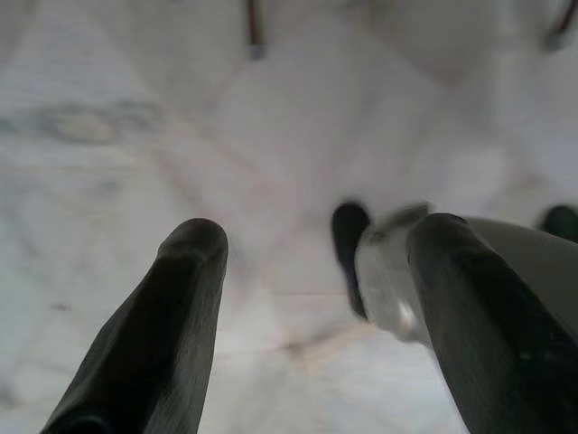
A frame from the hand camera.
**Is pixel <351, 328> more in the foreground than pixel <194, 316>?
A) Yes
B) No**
B

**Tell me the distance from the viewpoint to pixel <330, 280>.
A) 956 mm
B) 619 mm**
B

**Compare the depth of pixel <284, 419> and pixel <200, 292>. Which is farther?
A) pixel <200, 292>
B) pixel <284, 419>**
B

